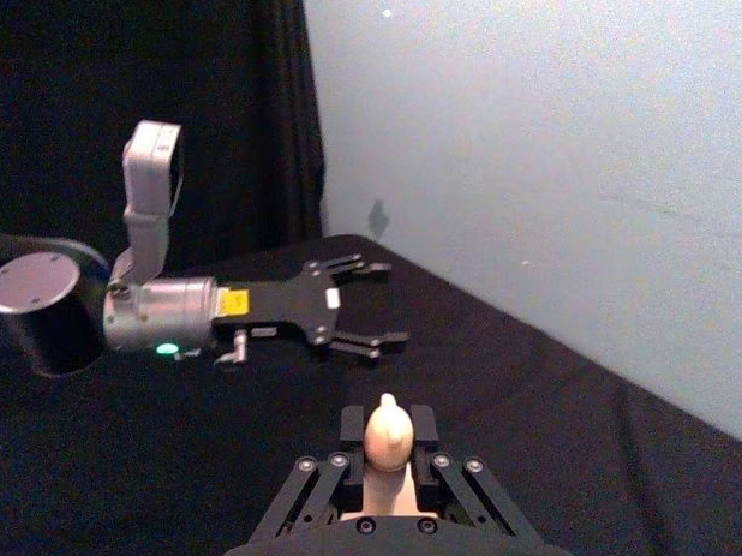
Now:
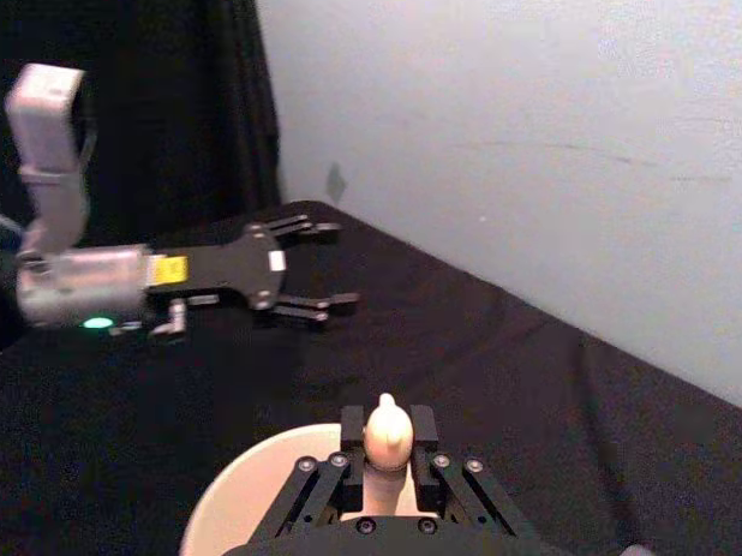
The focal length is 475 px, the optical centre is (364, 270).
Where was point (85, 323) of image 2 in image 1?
[157, 349]
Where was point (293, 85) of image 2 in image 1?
[340, 125]
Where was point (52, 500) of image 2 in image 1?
[115, 512]
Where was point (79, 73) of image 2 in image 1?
[178, 130]
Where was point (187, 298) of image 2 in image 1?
[249, 330]
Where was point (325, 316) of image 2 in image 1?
[378, 353]
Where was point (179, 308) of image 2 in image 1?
[242, 339]
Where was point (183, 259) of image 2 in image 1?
[246, 293]
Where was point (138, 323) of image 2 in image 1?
[199, 350]
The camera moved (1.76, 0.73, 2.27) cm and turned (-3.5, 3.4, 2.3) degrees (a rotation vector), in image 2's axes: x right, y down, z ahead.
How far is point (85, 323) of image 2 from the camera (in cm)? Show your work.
Match in image 1: (157, 349)
Lens distortion: small
Corrected for the turn = (157, 349) rotated by (3.5, -3.4, -2.3) degrees = (127, 330)
Disparity in x = 127 - 85 = 42 px
Pixels from centre = 127 - 364 = -237 px
Depth = (focal length × move right - pixels from centre × move ahead) / disparity = (475 × 1.76 - (-237) × 2.27) / 42 = (836 - (-537.99)) / 42 = 1373.99 / 42 = 32.7 cm
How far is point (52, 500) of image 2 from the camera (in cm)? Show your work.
Match in image 1: (115, 512)
Lens distortion: small
Corrected for the turn = (115, 512) rotated by (3.5, -3.4, -2.3) degrees = (96, 494)
Disparity in x = 96 - 52 = 44 px
Pixels from centre = 96 - 364 = -268 px
Depth = (focal length × move right - pixels from centre × move ahead) / disparity = (475 × 1.76 - (-268) × 2.27) / 44 = (836 - (-608.36)) / 44 = 1444.36 / 44 = 32.8 cm
